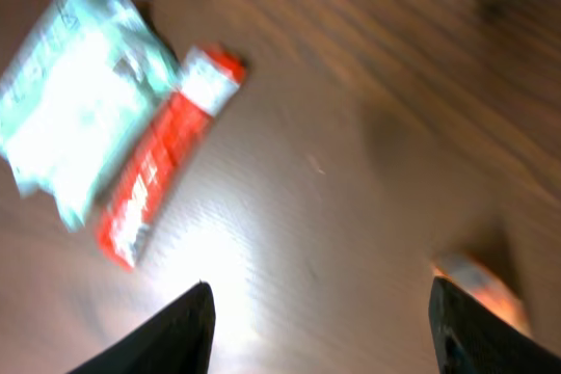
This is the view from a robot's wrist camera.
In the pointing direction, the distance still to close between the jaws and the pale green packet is 5.0 inches.
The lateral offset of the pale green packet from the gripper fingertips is 5.3 inches left.
